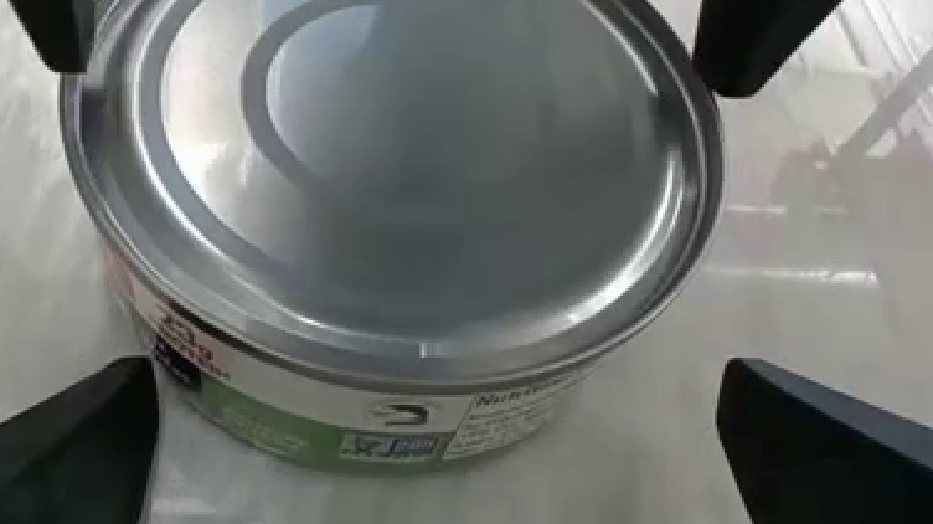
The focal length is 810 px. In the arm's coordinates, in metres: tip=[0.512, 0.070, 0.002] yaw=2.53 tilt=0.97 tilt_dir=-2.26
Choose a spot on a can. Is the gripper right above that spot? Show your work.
Can: pixel (385, 150)
Where the gripper would land: (460, 410)
Gap right in the image ≈ -0.013 m
Gap up in the image ≈ 0.022 m
Image right, in the arm's axes = (cos(yaw), sin(yaw)) = (cos(2.53), sin(2.53)) = (-0.819, 0.574)
Image up, in the arm's axes = (-sin(yaw), cos(yaw)) = (-0.574, -0.819)
Move = gap right × image right + gap up × image up = -0.013 × (-0.819, 0.574) + 0.022 × (-0.574, -0.819) = (-0.002, -0.025) m
Goal = tip + move = (0.512, 0.070) + (-0.002, -0.025) = (0.510, 0.045) m
Distance to move = √((-0.002)² + (-0.025)²) = 0.025 m
Lined up (within 0.02 m)? 0.025 ≥ 0.02, so no
